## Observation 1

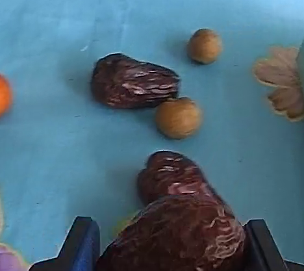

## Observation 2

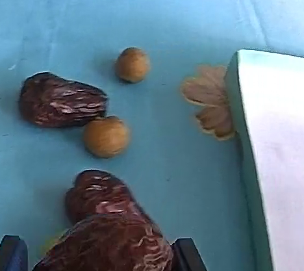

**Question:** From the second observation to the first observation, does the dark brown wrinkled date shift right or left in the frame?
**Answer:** Right

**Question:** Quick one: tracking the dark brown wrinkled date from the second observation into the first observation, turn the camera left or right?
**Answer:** Right

